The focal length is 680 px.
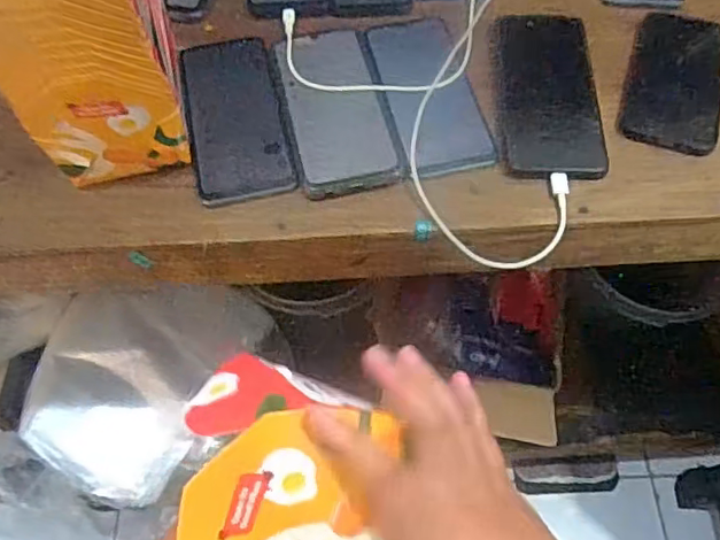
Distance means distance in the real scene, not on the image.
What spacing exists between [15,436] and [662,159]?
2.612 ft

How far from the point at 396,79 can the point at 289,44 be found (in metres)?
0.097

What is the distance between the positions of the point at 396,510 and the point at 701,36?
18.41 inches

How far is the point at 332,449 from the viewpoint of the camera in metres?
0.321

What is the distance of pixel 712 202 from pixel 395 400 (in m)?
0.309

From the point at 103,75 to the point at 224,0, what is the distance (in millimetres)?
210

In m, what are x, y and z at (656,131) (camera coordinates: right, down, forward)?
(0.235, -0.110, 0.523)

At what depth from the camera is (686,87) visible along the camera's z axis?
21.02 inches

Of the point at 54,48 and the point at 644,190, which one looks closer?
the point at 54,48

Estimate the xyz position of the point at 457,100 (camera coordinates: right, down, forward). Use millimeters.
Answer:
(78, -136, 533)

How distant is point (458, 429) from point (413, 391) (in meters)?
0.029

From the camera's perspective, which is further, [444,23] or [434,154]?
[444,23]

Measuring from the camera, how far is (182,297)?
962 mm

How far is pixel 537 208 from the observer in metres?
0.496

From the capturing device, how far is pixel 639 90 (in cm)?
53.9

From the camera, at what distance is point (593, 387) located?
1129mm

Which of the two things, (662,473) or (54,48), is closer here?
(54,48)

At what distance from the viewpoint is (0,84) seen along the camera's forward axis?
408 millimetres

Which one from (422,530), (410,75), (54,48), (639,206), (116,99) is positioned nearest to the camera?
(422,530)

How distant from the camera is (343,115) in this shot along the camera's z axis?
0.533m

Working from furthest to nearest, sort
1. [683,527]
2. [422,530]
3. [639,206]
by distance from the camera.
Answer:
[683,527]
[639,206]
[422,530]

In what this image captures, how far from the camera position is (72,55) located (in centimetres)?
40.0

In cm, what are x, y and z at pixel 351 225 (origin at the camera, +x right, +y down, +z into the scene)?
(-0.6, -3.3, 50.2)
